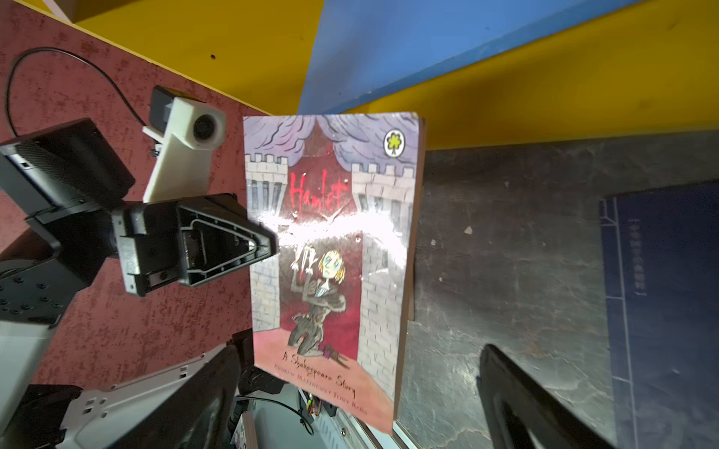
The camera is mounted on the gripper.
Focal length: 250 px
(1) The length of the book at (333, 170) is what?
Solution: Approx. 19.3 cm.
